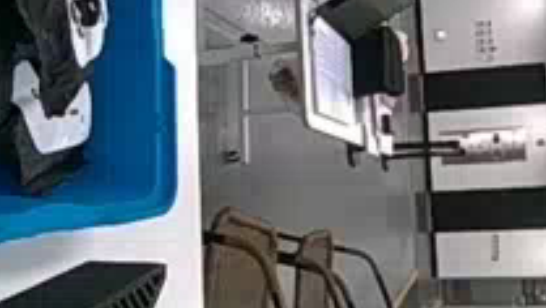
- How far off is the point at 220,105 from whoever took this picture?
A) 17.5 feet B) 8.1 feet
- B
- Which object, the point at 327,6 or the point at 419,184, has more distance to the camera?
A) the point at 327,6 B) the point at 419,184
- B
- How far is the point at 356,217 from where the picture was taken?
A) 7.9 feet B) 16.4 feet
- B
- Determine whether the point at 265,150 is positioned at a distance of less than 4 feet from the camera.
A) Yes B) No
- B
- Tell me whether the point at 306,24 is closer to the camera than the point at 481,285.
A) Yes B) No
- A
